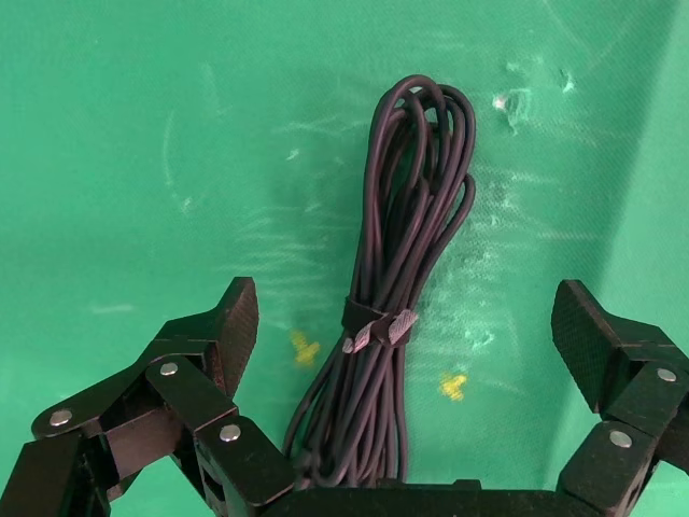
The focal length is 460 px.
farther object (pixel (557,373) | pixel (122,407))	pixel (557,373)
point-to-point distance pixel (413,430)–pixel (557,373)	0.074 meters
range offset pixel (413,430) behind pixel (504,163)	0.033 meters
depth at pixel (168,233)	0.215 meters
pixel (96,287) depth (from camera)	0.224 meters
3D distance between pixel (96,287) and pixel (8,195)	0.054 meters
